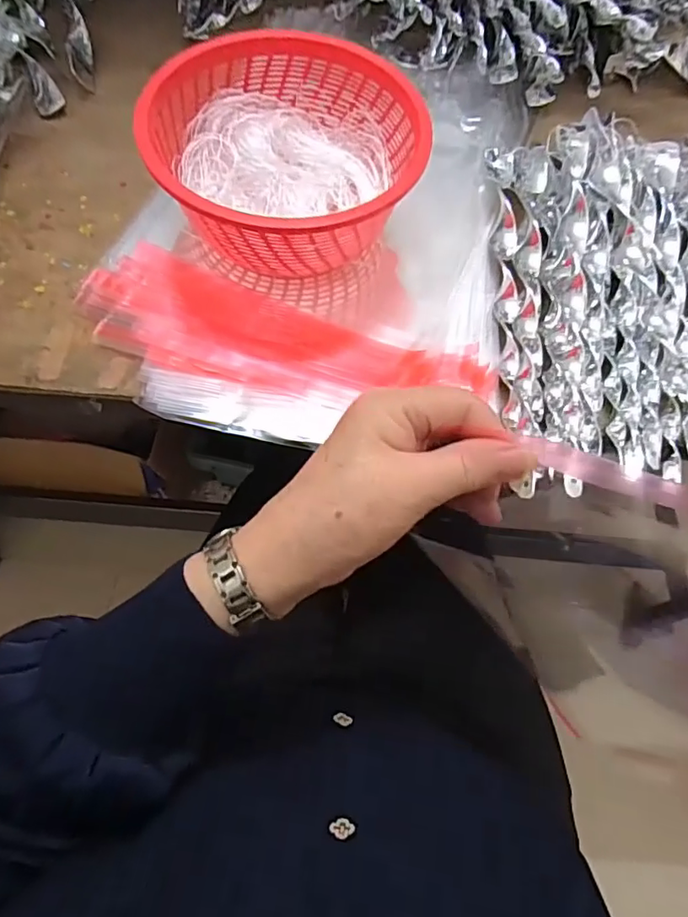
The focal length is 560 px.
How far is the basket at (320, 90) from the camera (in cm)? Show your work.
Edge pixels: (134, 139), (432, 139)
Real size ≈ 21.1 cm
Size in the image = 432 - 134 = 298 px
Depth = focal length · real size / size in the image = 560 · 21.1 / 298 = 39.7 cm
